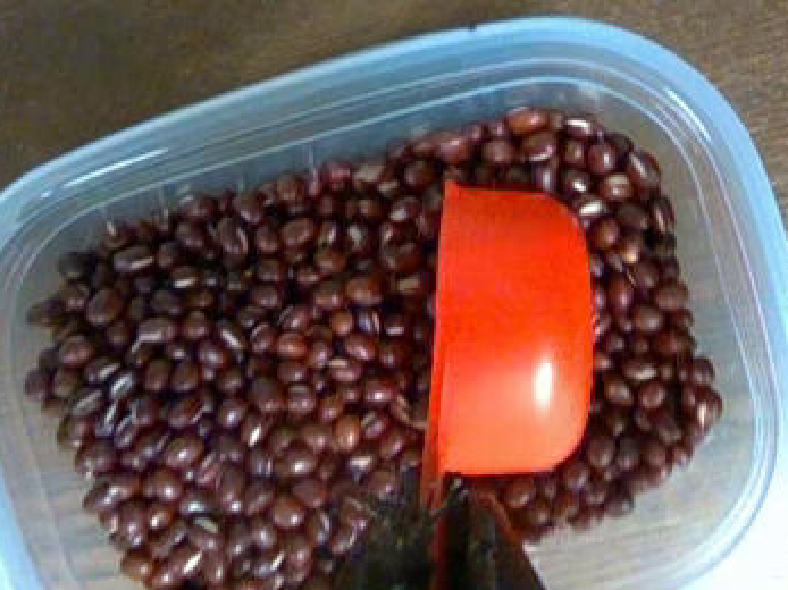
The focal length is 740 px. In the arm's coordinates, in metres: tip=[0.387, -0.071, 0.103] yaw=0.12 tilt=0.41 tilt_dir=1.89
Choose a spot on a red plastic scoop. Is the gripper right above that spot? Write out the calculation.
Red plastic scoop: pixel (512, 334)
Spot straight below the gripper: (470, 449)
Error right in the image ≈ 0.008 m
Error up in the image ≈ 0.021 m
Image right, in the arm's axes = (cos(yaw), sin(yaw)) = (cos(0.12), sin(0.12)) = (0.993, 0.120)
Image up, in the arm's axes = (-sin(yaw), cos(yaw)) = (-0.120, 0.993)
Move = error right × image right + error up × image up = 0.008 × (0.993, 0.120) + 0.021 × (-0.120, 0.993) = (0.005, 0.022) m
New position = tip + move = (0.387, -0.071) + (0.005, 0.022) = (0.392, -0.049) m
Length of the move = √(0.005² + 0.022²) = 0.023 m
Lined up (within 0.02 m)? 0.023 ≥ 0.02, so no
